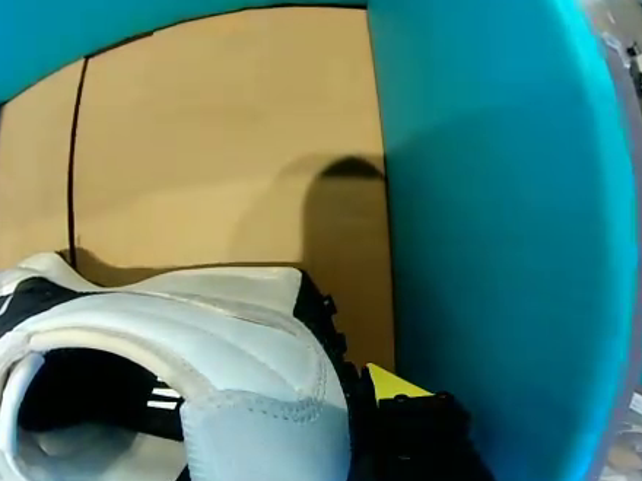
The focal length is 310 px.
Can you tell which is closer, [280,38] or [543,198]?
[543,198]

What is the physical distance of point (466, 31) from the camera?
61mm

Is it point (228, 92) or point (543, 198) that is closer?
point (543, 198)

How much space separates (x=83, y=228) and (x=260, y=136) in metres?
0.134

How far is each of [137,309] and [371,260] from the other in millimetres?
121

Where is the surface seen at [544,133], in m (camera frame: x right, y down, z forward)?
(0.041, -0.021, 0.044)

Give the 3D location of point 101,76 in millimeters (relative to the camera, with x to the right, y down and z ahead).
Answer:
(-160, -120, 156)

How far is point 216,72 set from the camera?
0.159 meters

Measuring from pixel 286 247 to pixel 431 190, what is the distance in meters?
0.085

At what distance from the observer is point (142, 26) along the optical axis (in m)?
0.147

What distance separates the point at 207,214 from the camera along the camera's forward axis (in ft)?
0.532

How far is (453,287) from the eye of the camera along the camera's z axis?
94 millimetres

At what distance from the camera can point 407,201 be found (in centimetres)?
13.3

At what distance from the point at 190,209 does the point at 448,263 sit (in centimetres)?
13.6

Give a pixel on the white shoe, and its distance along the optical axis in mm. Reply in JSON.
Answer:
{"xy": [186, 376], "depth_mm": 56}

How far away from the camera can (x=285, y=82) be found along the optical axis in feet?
0.525

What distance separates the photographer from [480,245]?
7.5 centimetres
